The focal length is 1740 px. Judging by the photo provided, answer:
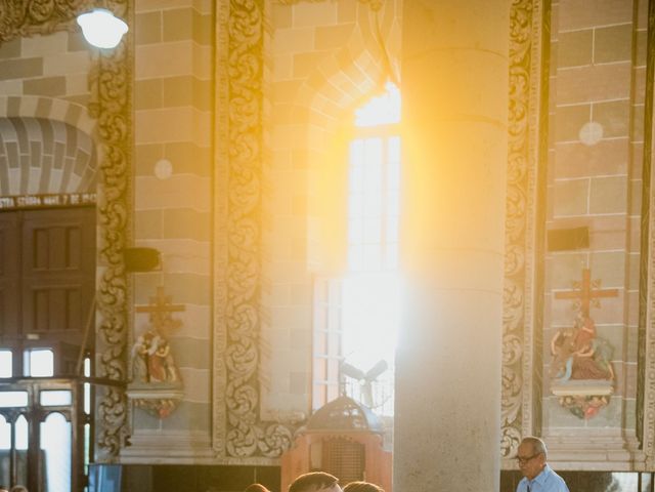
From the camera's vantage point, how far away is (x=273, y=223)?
17419 millimetres

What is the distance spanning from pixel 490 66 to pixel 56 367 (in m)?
12.4

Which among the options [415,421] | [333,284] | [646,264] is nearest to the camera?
[415,421]

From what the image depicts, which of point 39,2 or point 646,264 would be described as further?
point 39,2

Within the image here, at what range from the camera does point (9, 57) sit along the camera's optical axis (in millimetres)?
19048

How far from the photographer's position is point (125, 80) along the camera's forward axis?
18028mm

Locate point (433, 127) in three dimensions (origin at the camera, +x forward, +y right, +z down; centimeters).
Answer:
(684, 42, -46)

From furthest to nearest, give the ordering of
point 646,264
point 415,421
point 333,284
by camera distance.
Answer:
1. point 333,284
2. point 646,264
3. point 415,421

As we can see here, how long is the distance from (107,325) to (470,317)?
11209 mm

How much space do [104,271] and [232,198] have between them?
5.13 feet

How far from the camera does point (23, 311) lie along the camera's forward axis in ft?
62.4

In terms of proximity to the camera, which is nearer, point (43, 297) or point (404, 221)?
point (404, 221)

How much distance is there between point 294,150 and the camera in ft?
57.4

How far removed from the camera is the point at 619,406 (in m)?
14.6

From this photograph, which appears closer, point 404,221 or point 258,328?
point 404,221

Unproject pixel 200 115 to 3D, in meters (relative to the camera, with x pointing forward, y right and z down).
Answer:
(17.60, -1.29, -1.32)

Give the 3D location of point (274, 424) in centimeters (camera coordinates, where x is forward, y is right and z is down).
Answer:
(1675, -51, 172)

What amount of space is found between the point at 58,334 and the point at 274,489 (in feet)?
12.0

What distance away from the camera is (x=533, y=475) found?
10.3 meters

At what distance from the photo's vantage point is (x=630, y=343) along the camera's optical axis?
1479 cm

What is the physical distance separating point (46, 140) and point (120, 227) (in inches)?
85.6

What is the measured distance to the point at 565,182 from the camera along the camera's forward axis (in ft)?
50.0

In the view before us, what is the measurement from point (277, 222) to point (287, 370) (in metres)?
1.49
